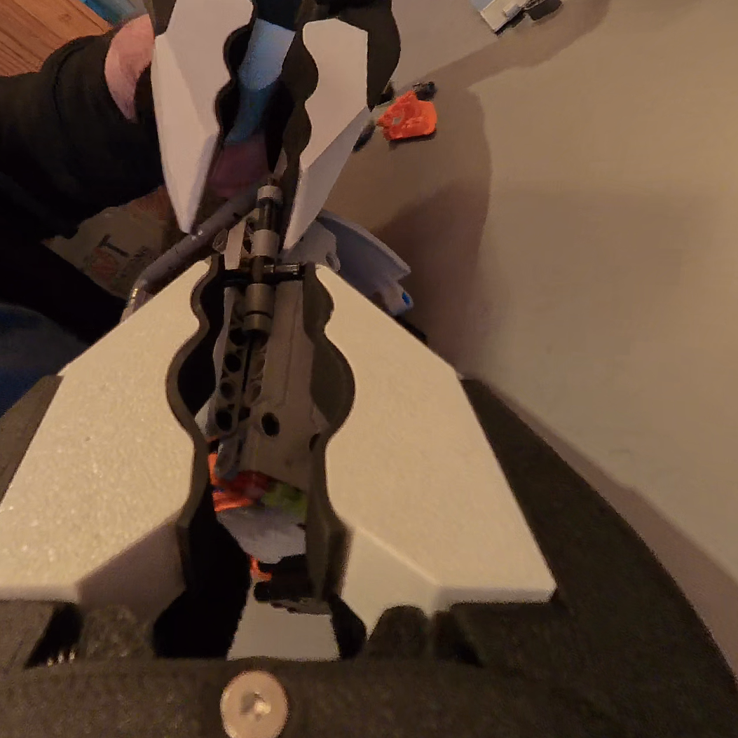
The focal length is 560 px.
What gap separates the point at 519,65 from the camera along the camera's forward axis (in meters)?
0.289

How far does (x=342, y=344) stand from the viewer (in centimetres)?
10.2

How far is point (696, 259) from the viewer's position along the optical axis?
190 mm

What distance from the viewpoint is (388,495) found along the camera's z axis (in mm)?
77

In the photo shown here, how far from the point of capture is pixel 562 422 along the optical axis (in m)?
0.194

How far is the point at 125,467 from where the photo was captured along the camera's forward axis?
0.241 ft

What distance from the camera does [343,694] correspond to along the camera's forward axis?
0.176ft
